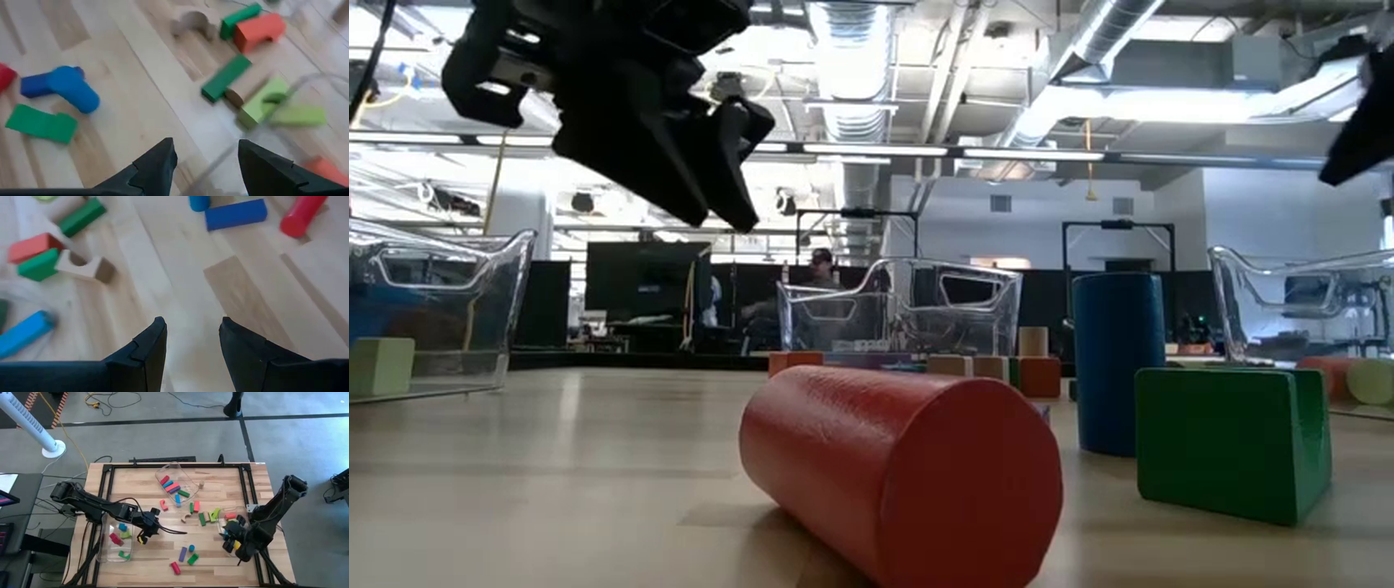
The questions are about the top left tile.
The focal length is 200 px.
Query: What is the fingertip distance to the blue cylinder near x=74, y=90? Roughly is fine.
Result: 0.17 m
